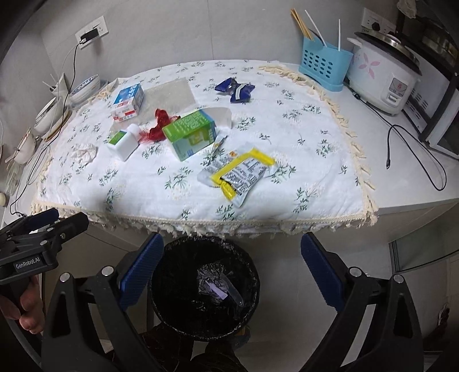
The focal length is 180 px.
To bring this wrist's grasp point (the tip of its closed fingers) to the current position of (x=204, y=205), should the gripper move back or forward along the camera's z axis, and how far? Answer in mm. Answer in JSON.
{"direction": "forward", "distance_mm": 110}

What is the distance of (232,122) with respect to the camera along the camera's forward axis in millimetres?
327

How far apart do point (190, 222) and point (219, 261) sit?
40.3cm

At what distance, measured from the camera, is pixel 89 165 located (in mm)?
297

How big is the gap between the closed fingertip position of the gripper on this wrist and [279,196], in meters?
0.13

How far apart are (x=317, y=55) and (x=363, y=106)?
0.20 m

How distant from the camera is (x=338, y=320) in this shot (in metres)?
0.04

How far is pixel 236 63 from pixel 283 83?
204 millimetres

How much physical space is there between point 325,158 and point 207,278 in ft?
1.87

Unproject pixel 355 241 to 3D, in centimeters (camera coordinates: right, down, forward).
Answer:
(83.1, 37.6, 95.4)

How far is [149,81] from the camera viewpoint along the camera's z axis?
47.6 centimetres

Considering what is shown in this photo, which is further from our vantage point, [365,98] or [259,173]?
[365,98]

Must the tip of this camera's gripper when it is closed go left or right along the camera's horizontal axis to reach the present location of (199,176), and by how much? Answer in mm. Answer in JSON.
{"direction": "left", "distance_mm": 51}

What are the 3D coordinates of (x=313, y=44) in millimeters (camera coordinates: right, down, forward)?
(230, -411, 346)

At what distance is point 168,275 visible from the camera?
44.0cm

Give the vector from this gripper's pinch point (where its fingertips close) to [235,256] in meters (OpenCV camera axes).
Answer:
(0.002, 0.133, 0.276)

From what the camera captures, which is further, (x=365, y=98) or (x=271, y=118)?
(x=365, y=98)

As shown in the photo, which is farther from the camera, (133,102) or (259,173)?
(133,102)

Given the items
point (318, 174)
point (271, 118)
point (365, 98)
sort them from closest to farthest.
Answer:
1. point (318, 174)
2. point (271, 118)
3. point (365, 98)

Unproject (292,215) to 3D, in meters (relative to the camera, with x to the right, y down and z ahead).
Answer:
(0.080, 0.040, 0.234)

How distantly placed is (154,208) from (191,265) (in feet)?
1.29

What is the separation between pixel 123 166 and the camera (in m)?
0.29

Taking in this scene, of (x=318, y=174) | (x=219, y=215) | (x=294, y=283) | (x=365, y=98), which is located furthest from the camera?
(x=294, y=283)

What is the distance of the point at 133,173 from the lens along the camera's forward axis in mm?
275

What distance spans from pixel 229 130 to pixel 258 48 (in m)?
0.41

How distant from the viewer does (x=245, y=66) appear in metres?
0.48

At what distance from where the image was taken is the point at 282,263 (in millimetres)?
948
